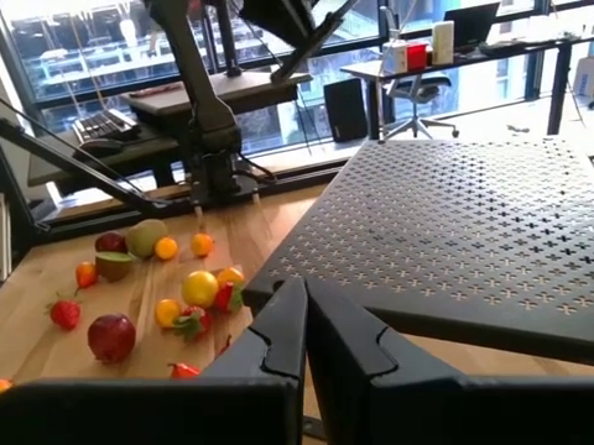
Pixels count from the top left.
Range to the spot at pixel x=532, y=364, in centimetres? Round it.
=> approx. 34 centimetres
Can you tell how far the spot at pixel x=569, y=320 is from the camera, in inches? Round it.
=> approx. 8 inches
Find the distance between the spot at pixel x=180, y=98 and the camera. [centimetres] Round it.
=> approx. 106 centimetres
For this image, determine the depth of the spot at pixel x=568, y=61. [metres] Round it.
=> approx. 2.91 metres
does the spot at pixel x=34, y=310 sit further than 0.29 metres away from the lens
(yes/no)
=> yes
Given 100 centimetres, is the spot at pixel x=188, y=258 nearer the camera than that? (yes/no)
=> yes
